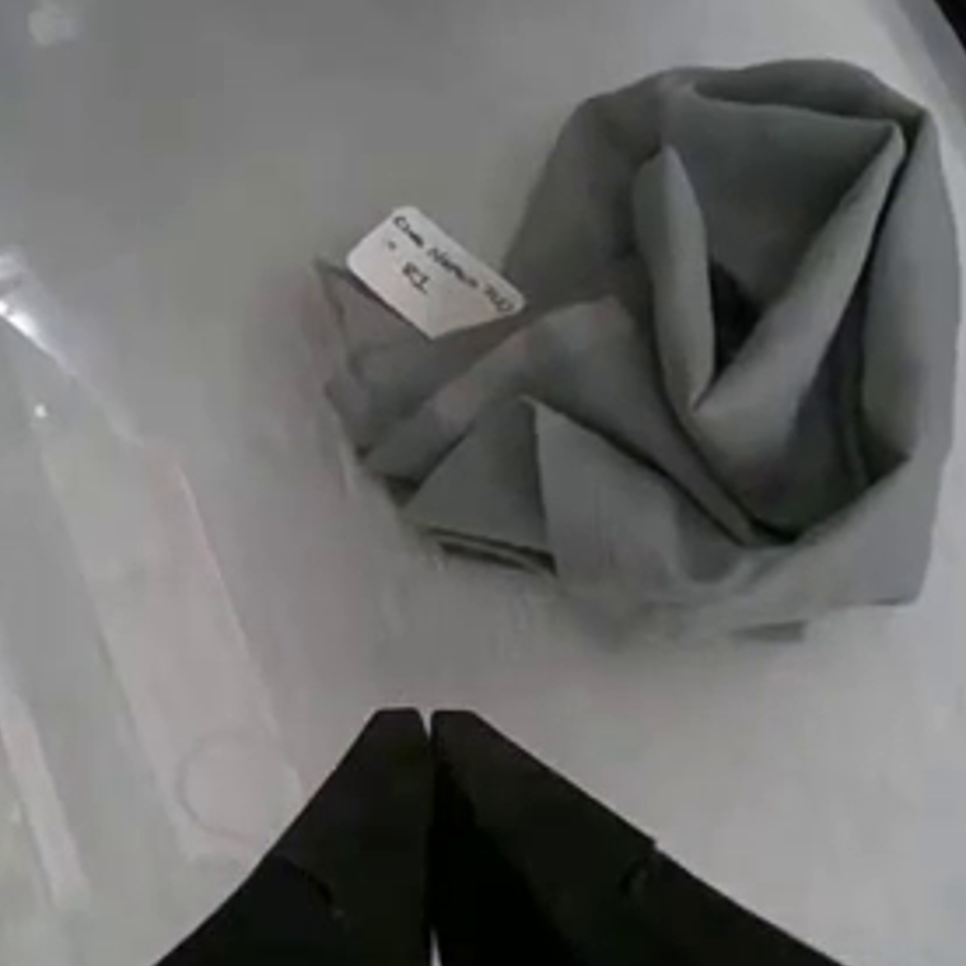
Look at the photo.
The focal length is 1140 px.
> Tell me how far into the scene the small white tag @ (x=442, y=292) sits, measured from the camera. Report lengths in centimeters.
approximately 35.0 centimeters
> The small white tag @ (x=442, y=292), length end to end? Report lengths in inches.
approximately 1.7 inches
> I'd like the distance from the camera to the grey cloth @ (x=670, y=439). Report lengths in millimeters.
approximately 295 millimeters
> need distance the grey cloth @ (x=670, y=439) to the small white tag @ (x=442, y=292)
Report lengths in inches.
approximately 3.6 inches
